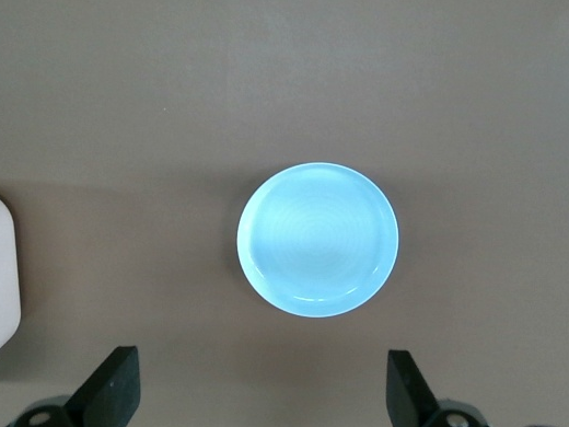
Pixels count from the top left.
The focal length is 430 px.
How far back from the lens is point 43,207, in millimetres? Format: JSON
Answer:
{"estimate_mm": 496}
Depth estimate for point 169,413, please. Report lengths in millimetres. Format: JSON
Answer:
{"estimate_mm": 562}
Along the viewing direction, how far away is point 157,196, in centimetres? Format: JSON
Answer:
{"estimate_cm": 49.3}
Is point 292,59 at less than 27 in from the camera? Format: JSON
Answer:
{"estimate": true}
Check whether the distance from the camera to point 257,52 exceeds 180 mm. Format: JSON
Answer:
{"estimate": true}
